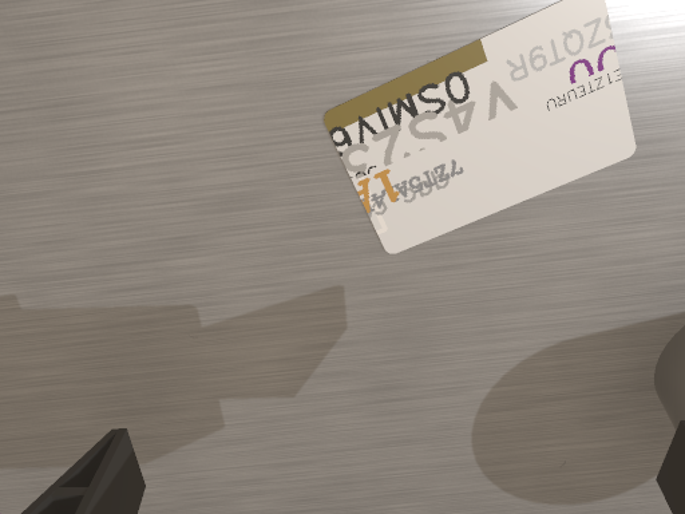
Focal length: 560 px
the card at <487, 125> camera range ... 17.2 cm
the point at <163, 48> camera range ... 16.0 cm
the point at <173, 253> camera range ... 19.0 cm
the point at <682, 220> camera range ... 19.0 cm
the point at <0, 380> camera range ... 21.4 cm
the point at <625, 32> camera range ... 16.1 cm
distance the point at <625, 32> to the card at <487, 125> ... 4.5 cm
